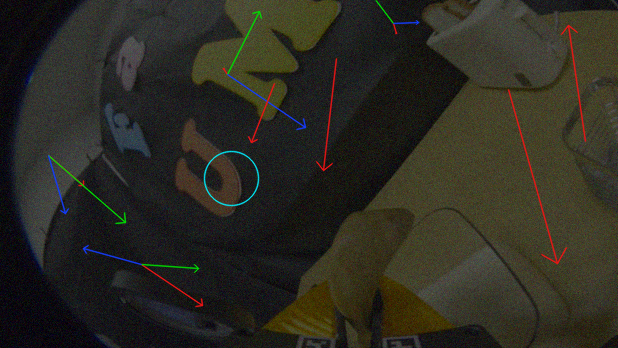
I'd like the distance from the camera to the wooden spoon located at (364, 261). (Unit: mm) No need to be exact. 88 mm
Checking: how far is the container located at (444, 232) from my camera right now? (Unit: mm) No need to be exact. 305 mm
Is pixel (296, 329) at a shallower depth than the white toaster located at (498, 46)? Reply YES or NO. YES
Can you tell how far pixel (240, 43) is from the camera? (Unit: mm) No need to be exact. 502 mm
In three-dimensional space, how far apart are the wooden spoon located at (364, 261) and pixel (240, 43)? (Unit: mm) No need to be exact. 617 mm
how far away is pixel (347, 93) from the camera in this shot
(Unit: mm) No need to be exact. 512 mm
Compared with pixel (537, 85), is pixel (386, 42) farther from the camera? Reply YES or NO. YES
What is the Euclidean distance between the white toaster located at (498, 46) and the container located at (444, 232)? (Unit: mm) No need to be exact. 328 mm
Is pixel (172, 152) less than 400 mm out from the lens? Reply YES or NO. NO
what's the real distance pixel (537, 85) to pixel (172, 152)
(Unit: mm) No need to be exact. 999 mm
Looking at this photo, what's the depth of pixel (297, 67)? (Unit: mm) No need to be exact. 508 mm
